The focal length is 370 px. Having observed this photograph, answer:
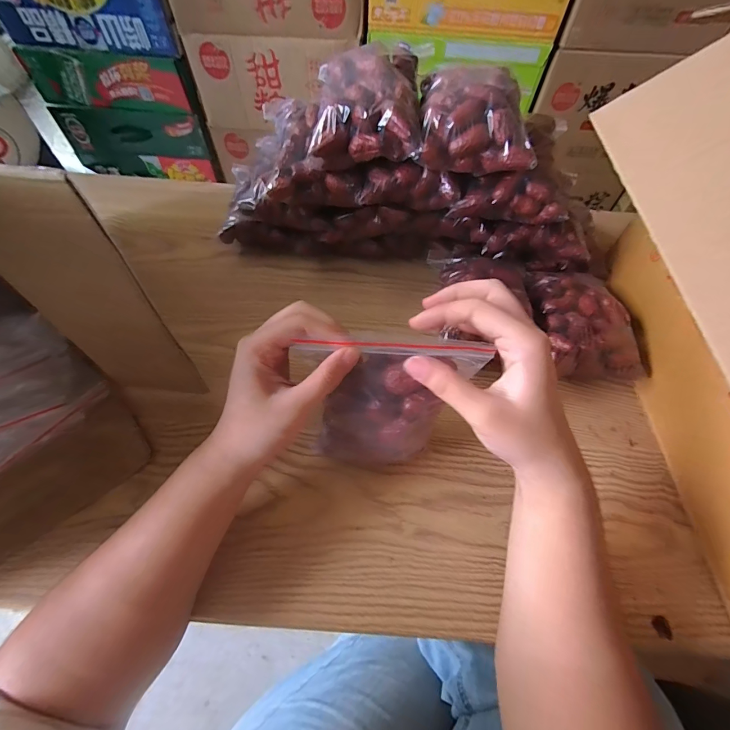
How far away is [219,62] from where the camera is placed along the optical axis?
0.881 m

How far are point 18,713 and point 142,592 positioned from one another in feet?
0.289

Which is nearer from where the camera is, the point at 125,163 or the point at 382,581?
the point at 382,581

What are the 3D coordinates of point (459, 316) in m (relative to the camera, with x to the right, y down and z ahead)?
(0.061, -0.032, 0.240)

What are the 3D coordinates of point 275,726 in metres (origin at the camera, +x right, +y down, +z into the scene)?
(-0.100, 0.407, 0.416)

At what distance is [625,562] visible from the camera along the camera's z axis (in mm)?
336

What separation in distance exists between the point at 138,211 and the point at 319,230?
32.2 cm

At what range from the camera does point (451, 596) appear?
1.037ft

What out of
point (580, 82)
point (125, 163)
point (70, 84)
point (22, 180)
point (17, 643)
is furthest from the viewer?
point (125, 163)

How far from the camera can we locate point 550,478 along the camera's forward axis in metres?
0.224

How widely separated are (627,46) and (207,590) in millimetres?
1226

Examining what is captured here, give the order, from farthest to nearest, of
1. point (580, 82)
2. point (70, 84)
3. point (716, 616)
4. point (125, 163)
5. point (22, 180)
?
point (125, 163), point (70, 84), point (580, 82), point (716, 616), point (22, 180)

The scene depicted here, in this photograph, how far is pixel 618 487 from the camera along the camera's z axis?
369 mm

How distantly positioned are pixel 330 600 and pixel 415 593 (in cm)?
7.2

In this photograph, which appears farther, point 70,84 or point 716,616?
point 70,84

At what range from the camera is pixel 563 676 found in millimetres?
245

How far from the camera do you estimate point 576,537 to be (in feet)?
0.743

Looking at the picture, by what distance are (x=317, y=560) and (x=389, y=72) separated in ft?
1.547

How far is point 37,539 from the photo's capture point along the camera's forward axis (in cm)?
33.1

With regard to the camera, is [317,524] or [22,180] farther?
[317,524]

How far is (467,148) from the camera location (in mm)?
350

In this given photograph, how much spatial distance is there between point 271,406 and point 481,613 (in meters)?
0.249

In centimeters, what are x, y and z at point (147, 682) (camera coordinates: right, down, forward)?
(-16.3, 23.7, 27.6)
